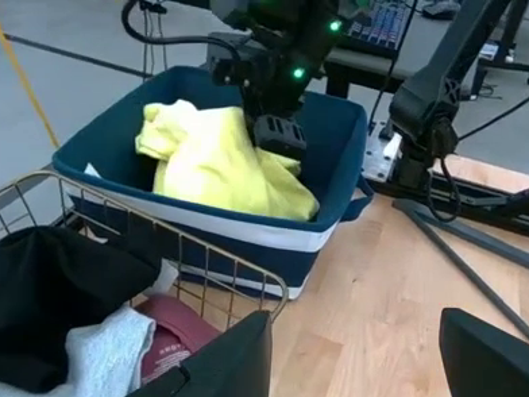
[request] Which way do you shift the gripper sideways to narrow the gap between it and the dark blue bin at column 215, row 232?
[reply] left
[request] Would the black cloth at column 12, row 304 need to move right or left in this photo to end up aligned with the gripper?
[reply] right
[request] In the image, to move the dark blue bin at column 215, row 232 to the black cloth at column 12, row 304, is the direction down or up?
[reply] down
